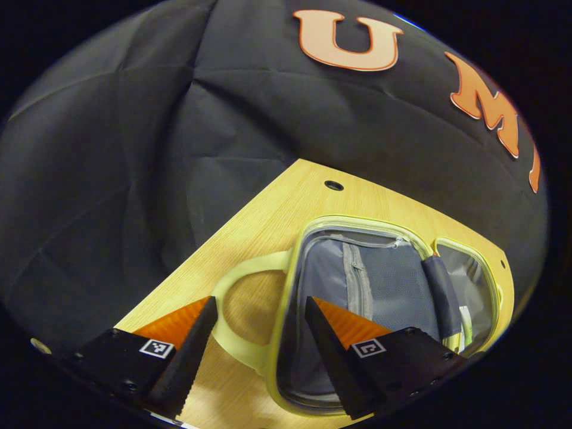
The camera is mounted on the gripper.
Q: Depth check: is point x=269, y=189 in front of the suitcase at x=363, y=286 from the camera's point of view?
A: No.
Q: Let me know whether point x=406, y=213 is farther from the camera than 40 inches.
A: No.
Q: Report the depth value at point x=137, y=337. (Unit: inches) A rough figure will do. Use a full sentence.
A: Point x=137, y=337 lies at roughly 2 inches from the camera.
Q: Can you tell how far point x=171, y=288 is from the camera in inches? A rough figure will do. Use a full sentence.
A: In this image, the depth of point x=171, y=288 is roughly 7 inches.
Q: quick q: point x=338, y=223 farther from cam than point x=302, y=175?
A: No.
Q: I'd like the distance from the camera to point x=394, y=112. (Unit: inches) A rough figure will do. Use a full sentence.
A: Point x=394, y=112 appears at a camera distance of 16 inches.
